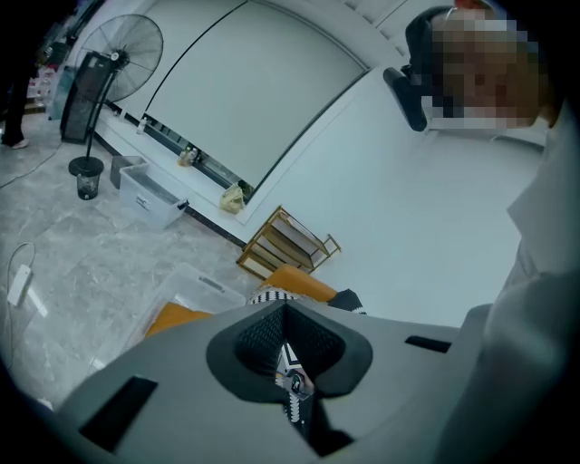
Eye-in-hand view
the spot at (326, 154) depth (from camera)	117.5cm
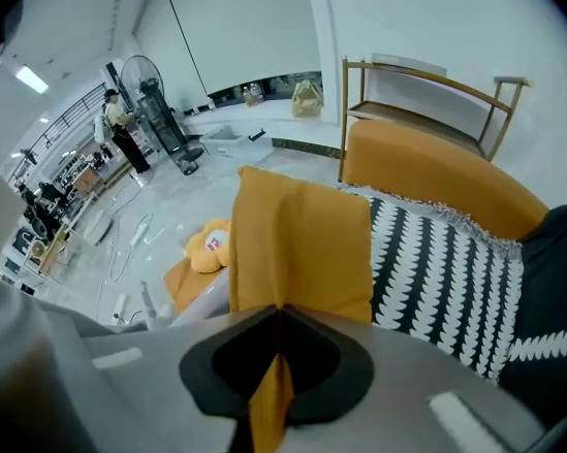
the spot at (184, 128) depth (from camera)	225.3cm
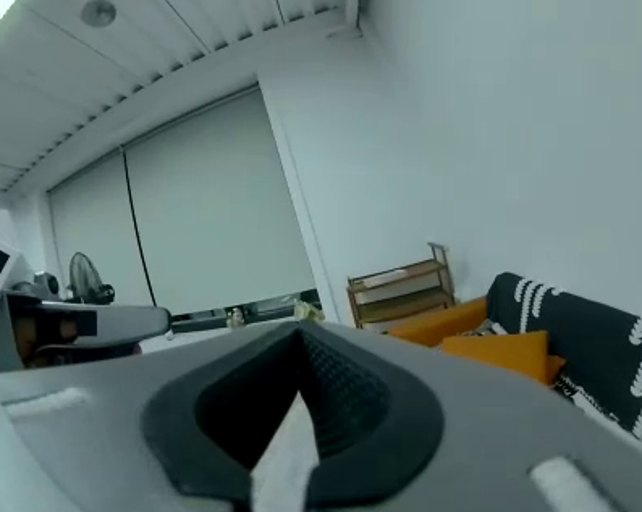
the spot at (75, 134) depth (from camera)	177.3cm
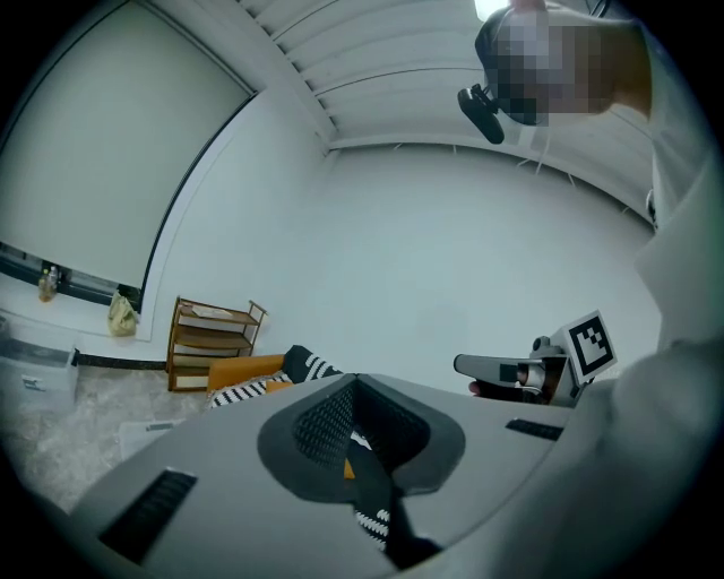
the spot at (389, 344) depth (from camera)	115.0cm
